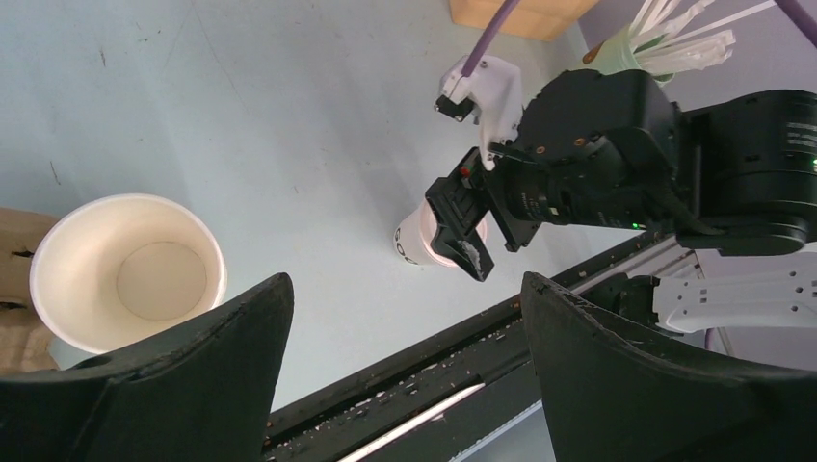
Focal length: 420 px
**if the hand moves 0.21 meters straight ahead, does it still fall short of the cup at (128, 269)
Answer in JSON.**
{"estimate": false}

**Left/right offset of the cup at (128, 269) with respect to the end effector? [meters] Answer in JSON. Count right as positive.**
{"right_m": -0.205}

